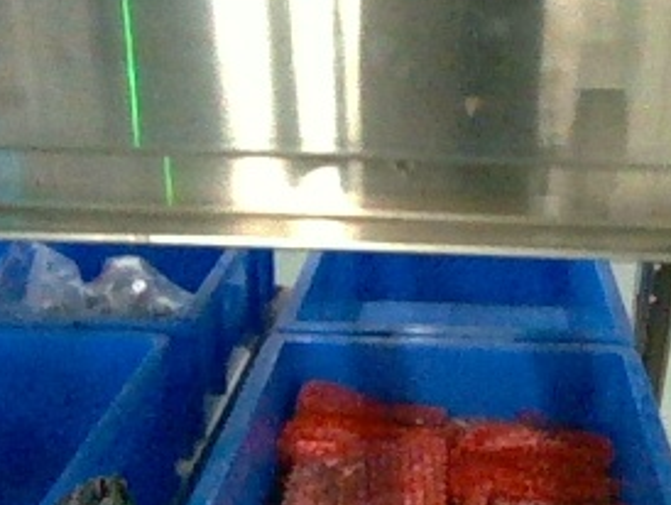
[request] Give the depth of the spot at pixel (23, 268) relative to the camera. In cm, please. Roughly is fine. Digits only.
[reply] 125
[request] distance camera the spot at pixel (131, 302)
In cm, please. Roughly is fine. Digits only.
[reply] 127
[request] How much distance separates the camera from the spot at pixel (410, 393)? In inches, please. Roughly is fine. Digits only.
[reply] 37
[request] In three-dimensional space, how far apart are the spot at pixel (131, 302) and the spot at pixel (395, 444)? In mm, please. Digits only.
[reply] 516
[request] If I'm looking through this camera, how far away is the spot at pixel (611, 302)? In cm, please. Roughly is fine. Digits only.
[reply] 100
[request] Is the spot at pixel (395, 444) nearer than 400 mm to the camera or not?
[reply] Nope.
